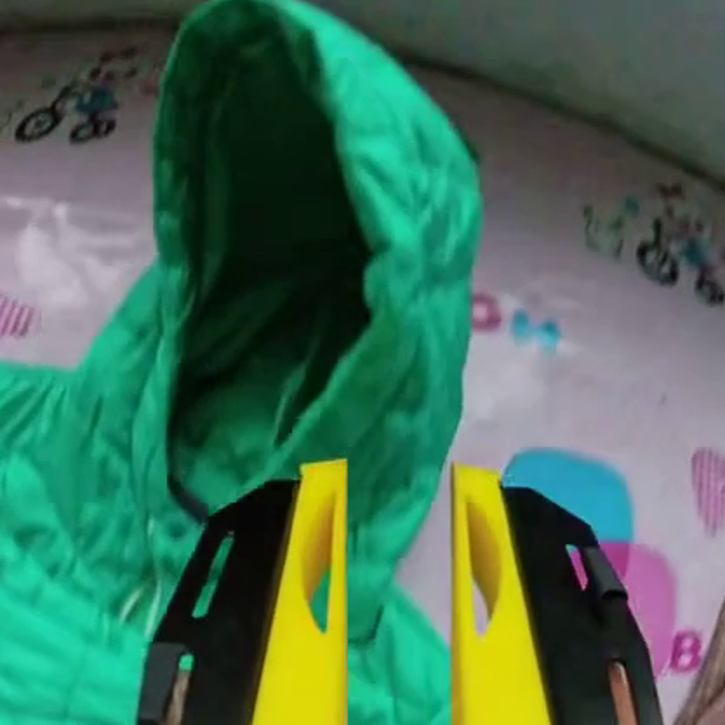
Am I right that the point at (244, 325) is closer to the camera than the point at (372, 569), or not?
=> No.
Work out how far the point at (367, 642) is from the camera's viewpoint.
=> I'd estimate 24.5cm.
Depth check: is the point at (388, 529) in front of the point at (239, 399) from the camera's point of view?
=> Yes.
From where this photo was taken, how far away is the point at (157, 515)?
=> About 24.4cm from the camera.
i need the depth for the point at (362, 581)
=> Looks like 23.4cm.
